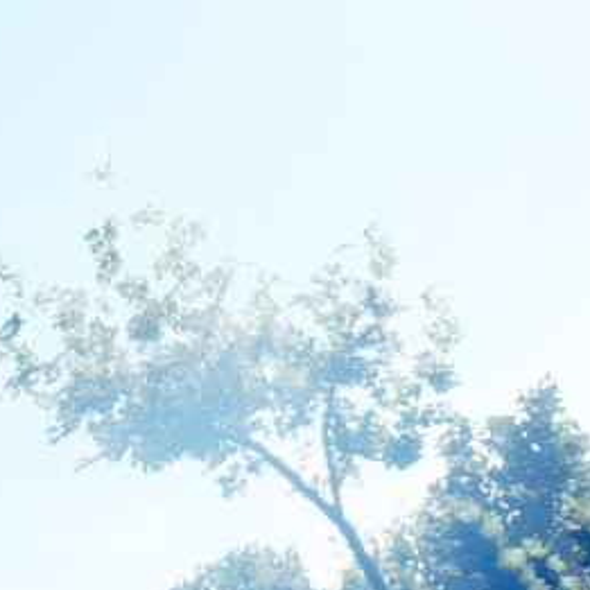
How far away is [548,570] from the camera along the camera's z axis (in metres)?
59.5

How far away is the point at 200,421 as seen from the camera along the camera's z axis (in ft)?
100.0

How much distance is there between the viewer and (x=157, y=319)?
24950 mm

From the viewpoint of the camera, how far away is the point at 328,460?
28879 millimetres

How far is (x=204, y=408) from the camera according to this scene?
26.9 meters
